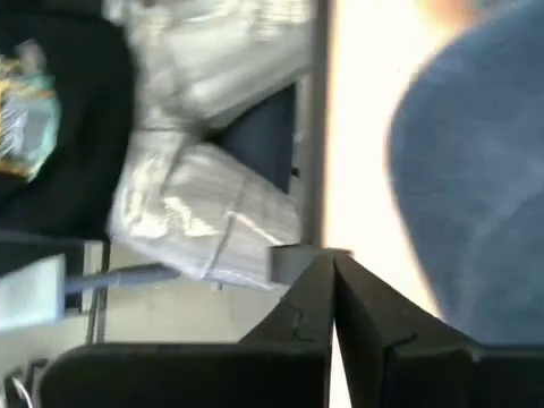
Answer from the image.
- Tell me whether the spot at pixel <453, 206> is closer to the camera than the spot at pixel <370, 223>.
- Yep.
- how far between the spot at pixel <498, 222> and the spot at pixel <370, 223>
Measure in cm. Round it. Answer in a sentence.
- My estimate is 6cm.
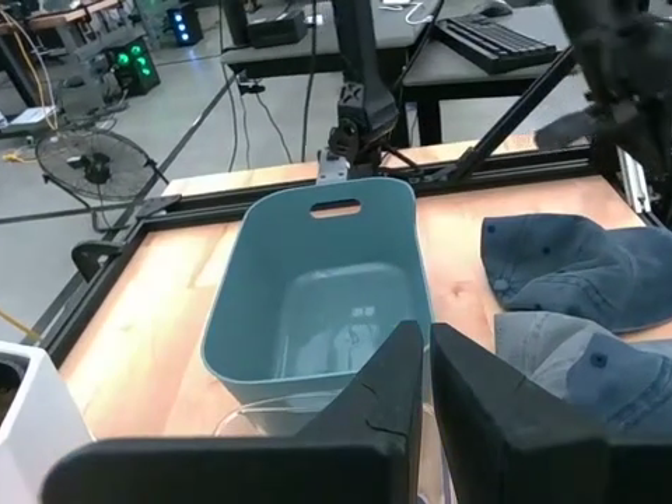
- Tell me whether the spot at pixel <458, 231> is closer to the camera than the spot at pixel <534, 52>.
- Yep.
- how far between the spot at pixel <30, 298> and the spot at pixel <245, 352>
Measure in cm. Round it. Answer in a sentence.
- My estimate is 232cm.
